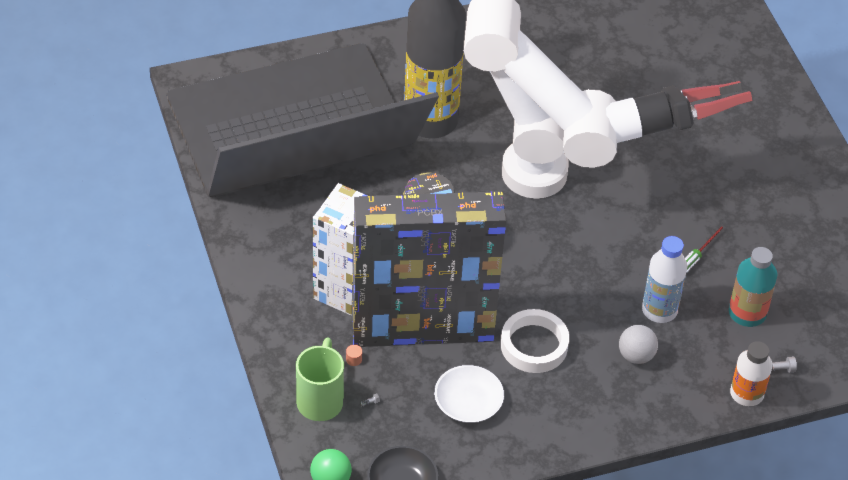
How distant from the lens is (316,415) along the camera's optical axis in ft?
10.04

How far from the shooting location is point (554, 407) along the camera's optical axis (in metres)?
3.10

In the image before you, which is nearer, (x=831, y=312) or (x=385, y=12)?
(x=831, y=312)

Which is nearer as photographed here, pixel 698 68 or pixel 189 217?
pixel 698 68

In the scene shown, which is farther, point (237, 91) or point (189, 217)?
point (189, 217)

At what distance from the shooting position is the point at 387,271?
302.1 centimetres

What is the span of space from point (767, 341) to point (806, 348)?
0.06 m

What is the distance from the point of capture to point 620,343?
313.4 cm

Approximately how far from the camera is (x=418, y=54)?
10.776 ft

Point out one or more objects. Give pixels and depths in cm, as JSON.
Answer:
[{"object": "bottle", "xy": [665, 282], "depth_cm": 313.0}, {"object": "cylinder", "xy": [354, 355], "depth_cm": 312.0}]

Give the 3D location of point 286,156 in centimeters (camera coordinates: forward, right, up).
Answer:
(324.6, -20.7, 12.6)

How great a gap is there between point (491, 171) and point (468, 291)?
361 mm

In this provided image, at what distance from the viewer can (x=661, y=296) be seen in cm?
315.6

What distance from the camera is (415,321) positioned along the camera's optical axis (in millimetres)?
3117

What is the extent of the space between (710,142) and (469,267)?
0.60 m

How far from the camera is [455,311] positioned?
3105 mm

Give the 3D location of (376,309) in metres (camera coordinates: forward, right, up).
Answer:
(3.087, -0.068, -0.099)

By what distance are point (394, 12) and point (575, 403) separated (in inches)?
63.16
